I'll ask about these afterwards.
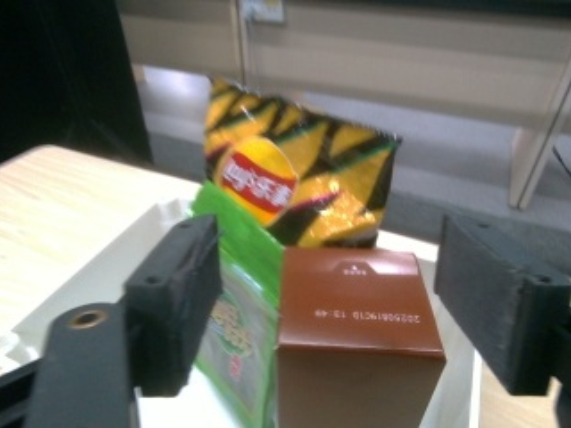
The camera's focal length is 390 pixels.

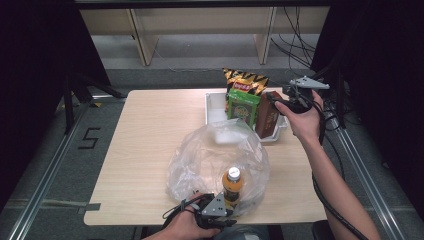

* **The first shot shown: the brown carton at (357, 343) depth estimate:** 12.0 cm.
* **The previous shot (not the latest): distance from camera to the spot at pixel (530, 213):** 151.3 cm.
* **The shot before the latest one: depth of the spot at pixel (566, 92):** 122.6 cm.
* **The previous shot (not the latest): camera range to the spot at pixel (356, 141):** 19.3 cm.
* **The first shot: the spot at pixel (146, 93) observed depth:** 243.2 cm.
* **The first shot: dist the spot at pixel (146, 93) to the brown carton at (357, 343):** 259.9 cm.
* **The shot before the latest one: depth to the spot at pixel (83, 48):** 127.6 cm.
